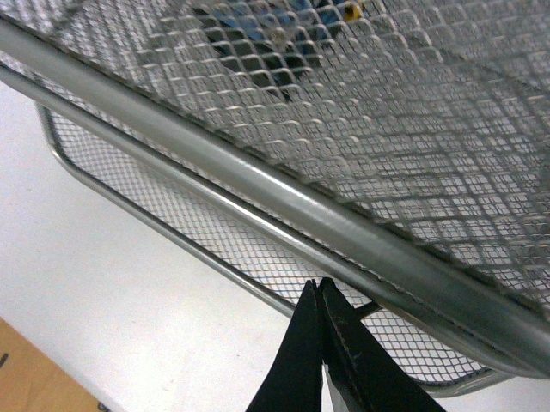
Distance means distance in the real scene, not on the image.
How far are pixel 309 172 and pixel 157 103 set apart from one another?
1.80 inches

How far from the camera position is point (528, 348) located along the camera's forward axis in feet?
0.247

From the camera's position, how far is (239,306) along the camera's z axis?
19.3 centimetres

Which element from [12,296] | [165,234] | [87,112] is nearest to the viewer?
[87,112]

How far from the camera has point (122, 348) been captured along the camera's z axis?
0.680 feet

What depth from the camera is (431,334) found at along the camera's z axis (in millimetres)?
89

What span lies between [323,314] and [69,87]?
0.096 m

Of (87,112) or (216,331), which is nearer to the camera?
(87,112)

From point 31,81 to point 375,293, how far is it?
126 mm

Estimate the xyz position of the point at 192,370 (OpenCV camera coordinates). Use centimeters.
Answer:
(-4.7, 9.1, 19.3)

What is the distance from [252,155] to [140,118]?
33mm

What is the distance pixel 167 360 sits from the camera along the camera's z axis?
0.197 meters

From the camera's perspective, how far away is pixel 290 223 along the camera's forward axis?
90 mm

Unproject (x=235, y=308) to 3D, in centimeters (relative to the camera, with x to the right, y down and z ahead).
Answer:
(-2.3, 5.6, 19.3)

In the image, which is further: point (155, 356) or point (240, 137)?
point (155, 356)

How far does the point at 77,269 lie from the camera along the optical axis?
0.223m

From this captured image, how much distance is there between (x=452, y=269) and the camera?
0.263ft
